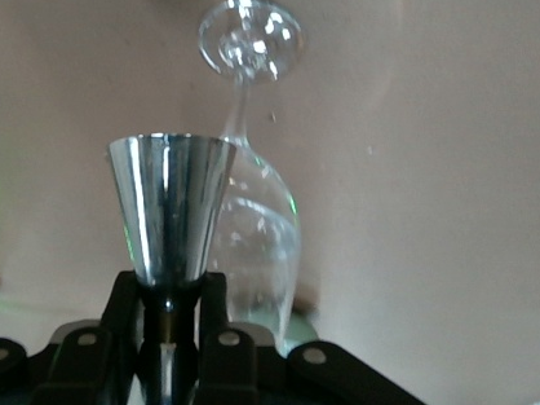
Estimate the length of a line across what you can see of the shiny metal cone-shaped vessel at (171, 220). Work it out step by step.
True size ≈ 4.3 cm
Edges: (171, 135), (171, 291)
Size in the image = 291 - 135 = 156 px
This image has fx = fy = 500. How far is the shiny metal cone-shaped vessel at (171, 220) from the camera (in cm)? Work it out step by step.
Depth = focal length * true size / size in the image = 500 * 4.3 / 156 = 13.8 cm
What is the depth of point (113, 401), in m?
0.113
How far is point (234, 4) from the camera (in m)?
0.310
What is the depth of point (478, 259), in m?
0.515
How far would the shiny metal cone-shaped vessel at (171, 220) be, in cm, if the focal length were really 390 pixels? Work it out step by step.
Depth = focal length * true size / size in the image = 390 * 4.3 / 156 = 10.8 cm
